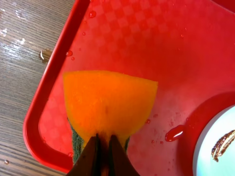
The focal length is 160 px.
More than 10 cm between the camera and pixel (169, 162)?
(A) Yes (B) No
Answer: A
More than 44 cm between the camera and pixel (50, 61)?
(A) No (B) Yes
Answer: A
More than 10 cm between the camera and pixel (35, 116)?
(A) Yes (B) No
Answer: A
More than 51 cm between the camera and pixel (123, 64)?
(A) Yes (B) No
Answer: B
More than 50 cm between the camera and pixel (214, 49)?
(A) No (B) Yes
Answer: A
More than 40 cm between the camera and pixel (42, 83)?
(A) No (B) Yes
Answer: A
